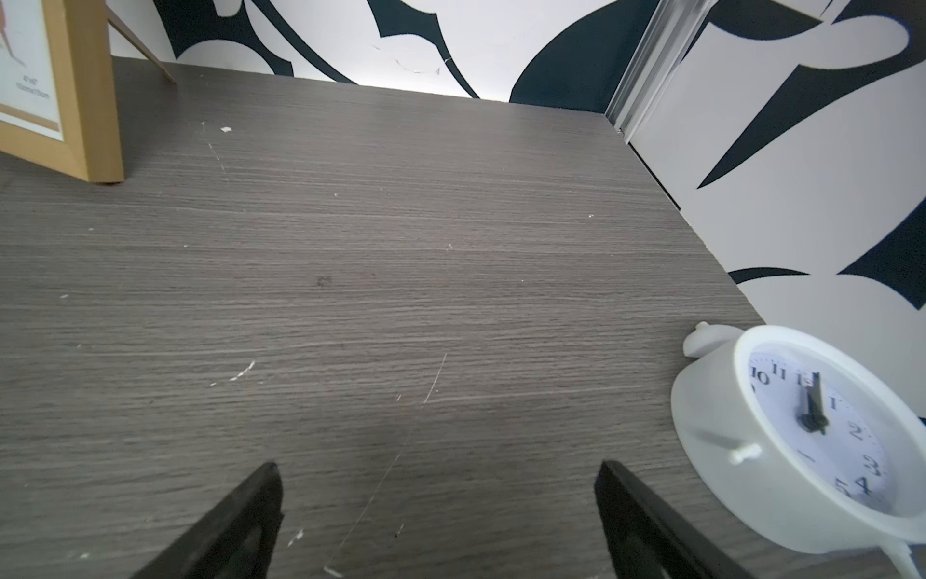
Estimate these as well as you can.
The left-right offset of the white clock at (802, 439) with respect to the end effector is 158 mm right.
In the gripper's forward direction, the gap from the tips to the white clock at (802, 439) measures 36 mm.
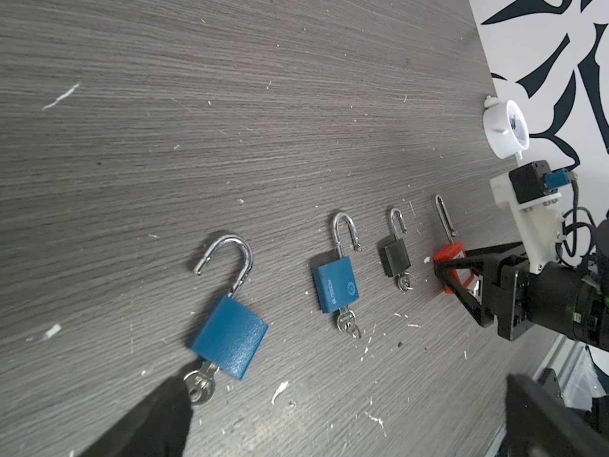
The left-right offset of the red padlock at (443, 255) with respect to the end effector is 120 mm right.
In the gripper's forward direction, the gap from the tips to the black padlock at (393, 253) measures 215 mm.
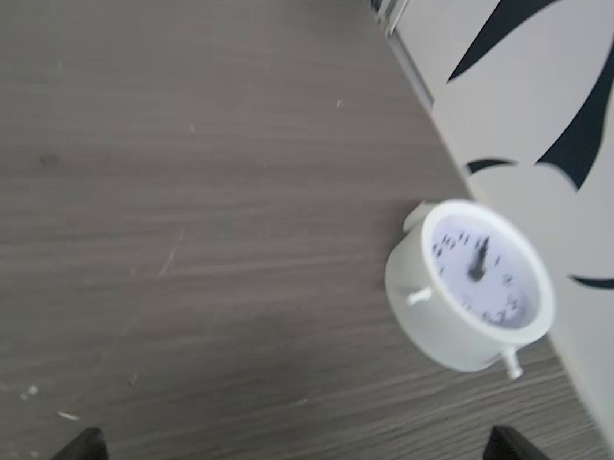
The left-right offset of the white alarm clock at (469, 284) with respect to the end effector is 96 mm right.
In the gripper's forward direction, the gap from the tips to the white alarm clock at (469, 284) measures 116 mm.
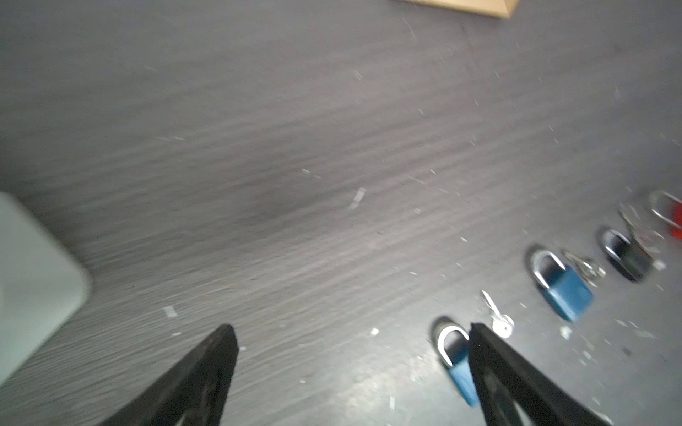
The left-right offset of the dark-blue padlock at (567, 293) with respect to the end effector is 209 mm right.
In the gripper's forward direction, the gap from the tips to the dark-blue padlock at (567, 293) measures 103 mm.
